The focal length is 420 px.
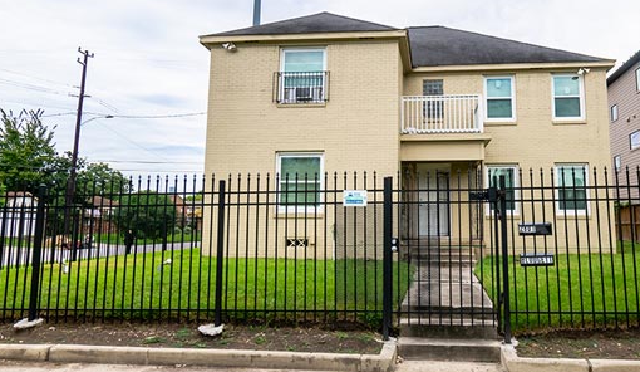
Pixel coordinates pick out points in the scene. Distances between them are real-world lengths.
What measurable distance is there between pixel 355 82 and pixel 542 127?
599 centimetres

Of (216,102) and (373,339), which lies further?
(216,102)

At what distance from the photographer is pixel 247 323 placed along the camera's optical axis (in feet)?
18.7

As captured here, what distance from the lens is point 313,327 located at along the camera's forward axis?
549cm

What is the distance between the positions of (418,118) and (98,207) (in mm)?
8686

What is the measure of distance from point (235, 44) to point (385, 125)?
471 cm

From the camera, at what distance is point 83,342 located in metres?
5.43

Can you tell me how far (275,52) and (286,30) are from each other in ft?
2.25

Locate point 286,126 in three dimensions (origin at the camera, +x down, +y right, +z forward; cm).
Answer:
(-159, -85, 1135)

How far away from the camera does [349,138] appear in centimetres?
1097

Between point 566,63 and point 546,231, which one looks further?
point 566,63

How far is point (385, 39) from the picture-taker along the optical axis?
36.4 feet

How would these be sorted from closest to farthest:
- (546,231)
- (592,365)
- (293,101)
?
(592,365) → (546,231) → (293,101)

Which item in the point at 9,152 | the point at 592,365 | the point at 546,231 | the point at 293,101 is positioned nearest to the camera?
the point at 592,365

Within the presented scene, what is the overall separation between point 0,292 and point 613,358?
888 cm

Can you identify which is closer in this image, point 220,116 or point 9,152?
point 220,116

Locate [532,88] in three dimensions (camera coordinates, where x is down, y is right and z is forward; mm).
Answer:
(-3017, 6593, 12440)

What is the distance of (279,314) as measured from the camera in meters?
5.69

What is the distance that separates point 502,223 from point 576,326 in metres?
1.64

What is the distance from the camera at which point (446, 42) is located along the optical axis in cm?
1501

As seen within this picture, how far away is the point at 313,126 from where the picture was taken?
11.2 metres

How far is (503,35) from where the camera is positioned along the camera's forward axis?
55.8ft

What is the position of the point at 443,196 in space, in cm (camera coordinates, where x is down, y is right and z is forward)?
(33, 395, 1294)
